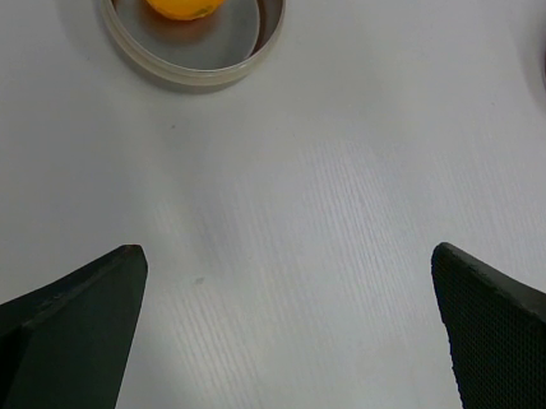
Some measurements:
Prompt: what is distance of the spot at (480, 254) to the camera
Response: about 15.9 in

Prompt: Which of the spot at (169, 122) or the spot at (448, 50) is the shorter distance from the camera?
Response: the spot at (169, 122)

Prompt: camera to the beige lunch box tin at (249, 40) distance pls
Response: about 13.9 in

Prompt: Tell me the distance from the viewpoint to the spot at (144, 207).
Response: about 13.2 in

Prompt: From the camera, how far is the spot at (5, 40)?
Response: about 12.4 in

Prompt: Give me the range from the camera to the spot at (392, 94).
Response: about 15.2 in

